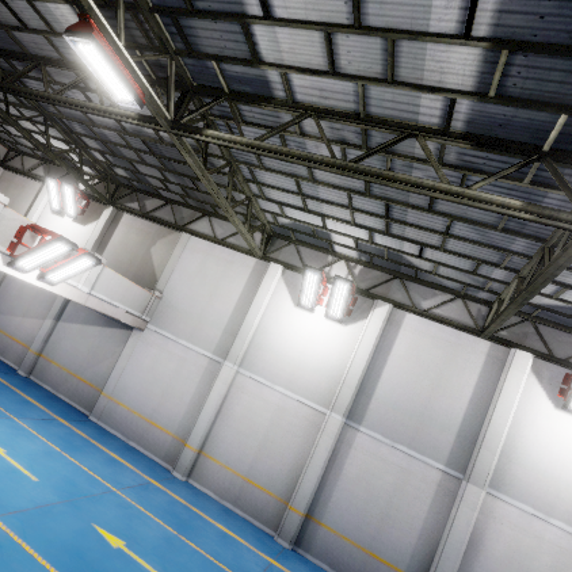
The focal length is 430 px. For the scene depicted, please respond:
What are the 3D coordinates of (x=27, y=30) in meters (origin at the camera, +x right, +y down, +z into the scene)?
(-6.07, -5.99, 9.53)

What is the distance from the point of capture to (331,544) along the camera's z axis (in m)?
12.8

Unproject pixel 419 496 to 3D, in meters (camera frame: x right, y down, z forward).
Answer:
(3.67, 5.97, 12.79)

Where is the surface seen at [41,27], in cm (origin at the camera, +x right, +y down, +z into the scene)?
(-562, -591, 934)

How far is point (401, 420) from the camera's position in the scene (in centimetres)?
1348

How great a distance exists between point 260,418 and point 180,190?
8787 mm

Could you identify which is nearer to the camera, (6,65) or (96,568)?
(96,568)

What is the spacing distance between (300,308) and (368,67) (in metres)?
9.21

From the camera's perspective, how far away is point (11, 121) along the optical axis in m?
13.0

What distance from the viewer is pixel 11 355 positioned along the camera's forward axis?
675 inches

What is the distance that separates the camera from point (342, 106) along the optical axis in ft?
26.5

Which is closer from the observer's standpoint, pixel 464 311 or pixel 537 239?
pixel 537 239

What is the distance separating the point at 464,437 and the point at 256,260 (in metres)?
8.57

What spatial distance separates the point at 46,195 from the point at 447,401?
18.6 metres

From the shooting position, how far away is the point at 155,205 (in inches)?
700

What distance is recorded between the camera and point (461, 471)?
12.8 metres

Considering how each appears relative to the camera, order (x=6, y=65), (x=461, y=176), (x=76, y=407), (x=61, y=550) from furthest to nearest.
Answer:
(x=76, y=407)
(x=6, y=65)
(x=461, y=176)
(x=61, y=550)

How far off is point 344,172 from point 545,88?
2.91 meters

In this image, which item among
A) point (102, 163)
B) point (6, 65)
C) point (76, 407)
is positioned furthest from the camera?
point (102, 163)

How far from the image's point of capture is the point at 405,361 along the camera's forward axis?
14.0 meters

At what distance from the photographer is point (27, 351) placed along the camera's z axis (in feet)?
55.0

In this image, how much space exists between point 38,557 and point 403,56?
9605 millimetres

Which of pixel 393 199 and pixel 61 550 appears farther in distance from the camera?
pixel 393 199
